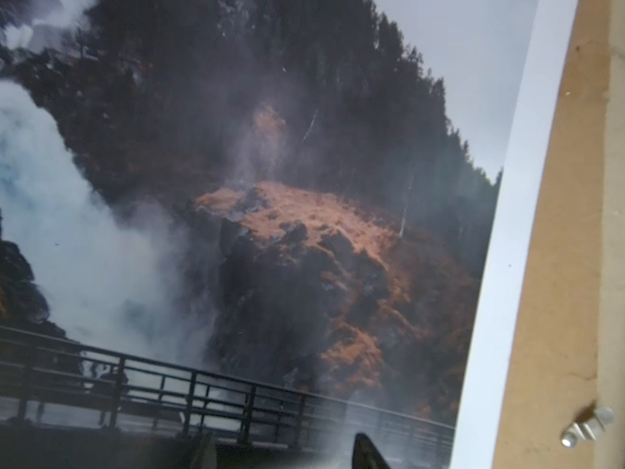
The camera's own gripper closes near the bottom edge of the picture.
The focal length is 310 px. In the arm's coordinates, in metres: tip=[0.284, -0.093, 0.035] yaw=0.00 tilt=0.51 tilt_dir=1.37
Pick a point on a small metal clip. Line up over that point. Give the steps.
Small metal clip: at (590, 429)
Where the gripper would land: (271, 422)
Error right in the image ≈ 0.133 m
Error up in the image ≈ -0.009 m
Image right, in the arm's axes = (cos(yaw), sin(yaw)) = (cos(0.00), sin(0.00)) = (1.000, 0.000)
Image up, in the arm's axes = (-sin(yaw), cos(yaw)) = (0.000, 1.000)
Move = error right × image right + error up × image up = 0.133 × (1.000, 0.000) + (-0.009) × (0.000, 1.000) = (0.133, -0.009) m
Target = tip + move = (0.284, -0.093) + (0.133, -0.009) = (0.417, -0.102) m
Length of the move = √(0.133² + (-0.009)²) = 0.133 m
Already lined up (within 0.02 m)? 0.133 ≥ 0.02, so no
